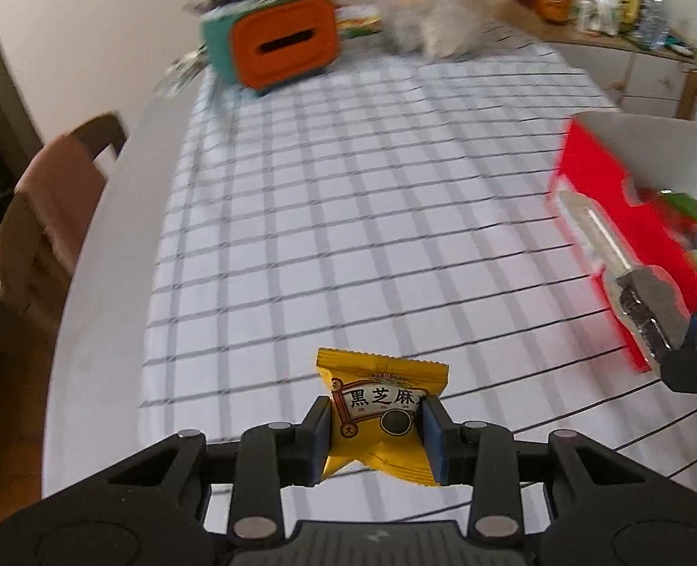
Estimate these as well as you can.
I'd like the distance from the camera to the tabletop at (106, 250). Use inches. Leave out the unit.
16.3

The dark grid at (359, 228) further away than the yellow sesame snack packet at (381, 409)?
Yep.

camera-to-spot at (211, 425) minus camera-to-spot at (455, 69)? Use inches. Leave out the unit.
-12.9

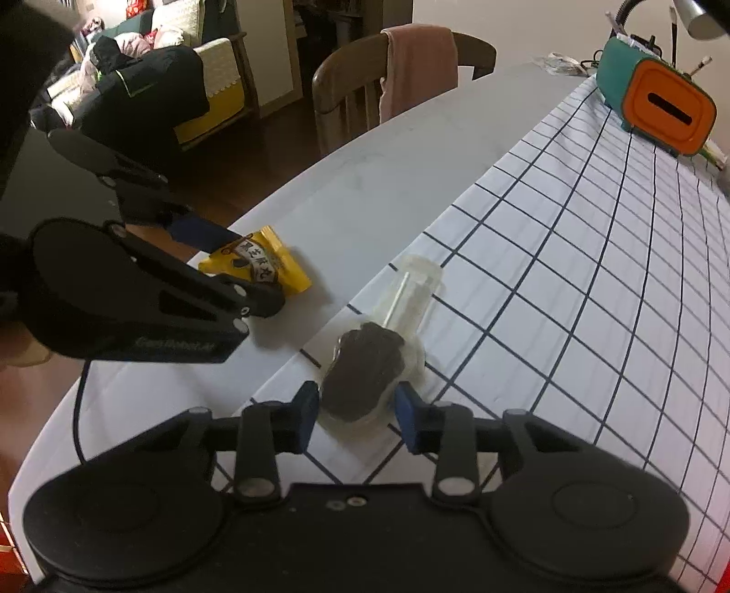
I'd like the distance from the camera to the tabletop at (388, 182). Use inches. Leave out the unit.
10.2

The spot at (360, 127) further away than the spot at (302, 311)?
Yep.

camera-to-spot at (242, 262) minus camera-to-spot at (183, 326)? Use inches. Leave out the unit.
3.6

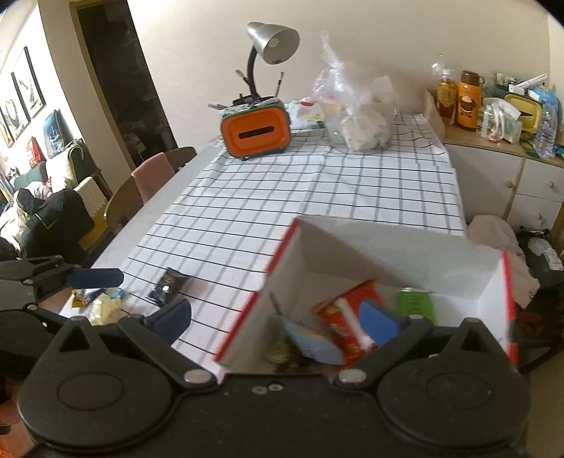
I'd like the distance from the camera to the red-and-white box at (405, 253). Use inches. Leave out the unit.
11.9

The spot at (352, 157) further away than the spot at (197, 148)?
Nope.

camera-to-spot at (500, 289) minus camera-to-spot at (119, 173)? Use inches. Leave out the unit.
-70.5

